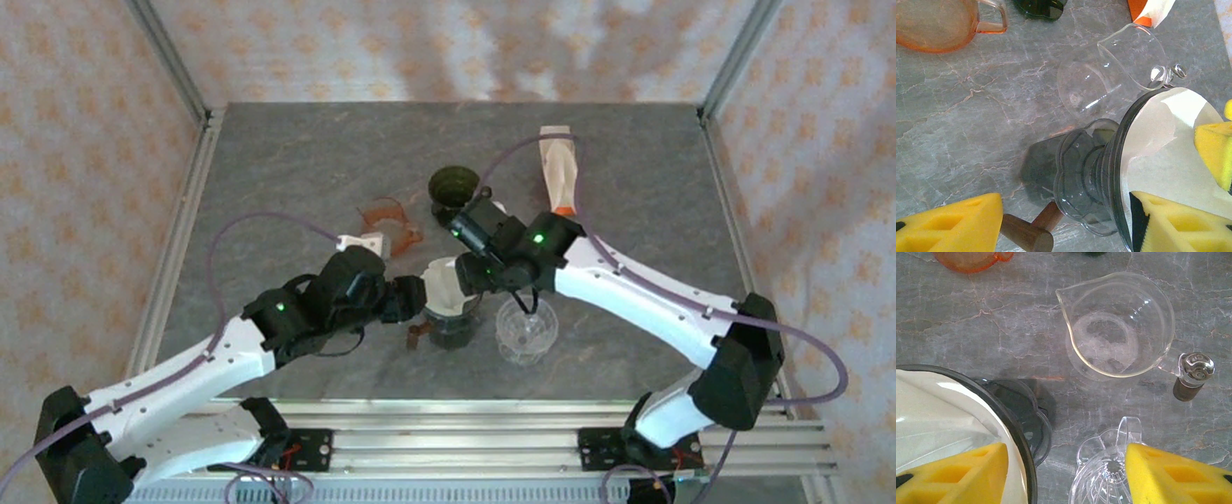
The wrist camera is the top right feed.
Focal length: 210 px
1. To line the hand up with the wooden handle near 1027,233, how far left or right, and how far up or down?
Correction is 1.1 inches left and 2.7 inches down.
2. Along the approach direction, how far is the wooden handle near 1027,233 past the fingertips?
1.4 inches more.
